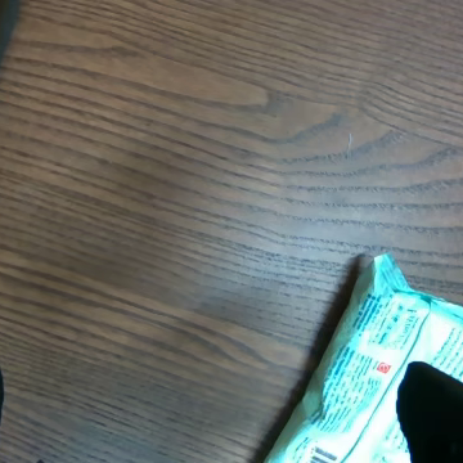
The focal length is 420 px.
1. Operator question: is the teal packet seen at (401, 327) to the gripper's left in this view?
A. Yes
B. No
B
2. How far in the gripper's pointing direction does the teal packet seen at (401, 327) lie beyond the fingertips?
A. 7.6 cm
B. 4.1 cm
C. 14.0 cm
A
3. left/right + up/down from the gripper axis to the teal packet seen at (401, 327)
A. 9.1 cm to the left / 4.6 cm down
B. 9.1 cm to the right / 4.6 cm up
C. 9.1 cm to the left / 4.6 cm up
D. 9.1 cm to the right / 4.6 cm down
D
